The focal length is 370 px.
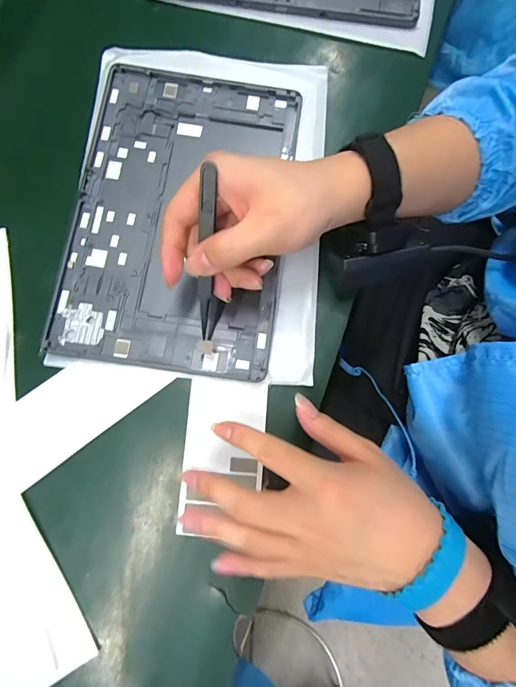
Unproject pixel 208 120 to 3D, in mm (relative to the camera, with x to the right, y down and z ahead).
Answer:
(-43, -194, 320)

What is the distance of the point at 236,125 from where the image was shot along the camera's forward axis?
1.052 feet

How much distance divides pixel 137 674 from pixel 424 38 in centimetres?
56.5

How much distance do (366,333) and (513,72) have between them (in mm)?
246

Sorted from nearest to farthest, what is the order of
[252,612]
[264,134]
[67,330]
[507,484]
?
1. [507,484]
2. [252,612]
3. [67,330]
4. [264,134]

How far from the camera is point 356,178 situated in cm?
23.7

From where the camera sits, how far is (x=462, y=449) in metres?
0.291

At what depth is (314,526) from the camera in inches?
8.19

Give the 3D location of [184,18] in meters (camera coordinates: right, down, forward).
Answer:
(-0.070, -0.308, 0.349)

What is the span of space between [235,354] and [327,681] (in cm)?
99.9

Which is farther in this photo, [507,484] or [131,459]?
[131,459]

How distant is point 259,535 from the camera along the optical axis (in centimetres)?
21.5

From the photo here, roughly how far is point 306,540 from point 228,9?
17.70 inches

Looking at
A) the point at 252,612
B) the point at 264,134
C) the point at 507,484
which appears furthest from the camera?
the point at 264,134

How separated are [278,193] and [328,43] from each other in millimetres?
236

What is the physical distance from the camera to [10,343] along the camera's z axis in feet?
0.923

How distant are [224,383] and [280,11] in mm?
351

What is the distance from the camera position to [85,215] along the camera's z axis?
0.297 metres

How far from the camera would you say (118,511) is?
0.857 ft

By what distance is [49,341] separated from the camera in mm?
273

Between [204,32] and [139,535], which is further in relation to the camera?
[204,32]

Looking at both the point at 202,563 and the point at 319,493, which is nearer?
the point at 319,493

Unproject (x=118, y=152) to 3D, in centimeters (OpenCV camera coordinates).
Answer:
(-11.8, -16.1, 31.1)
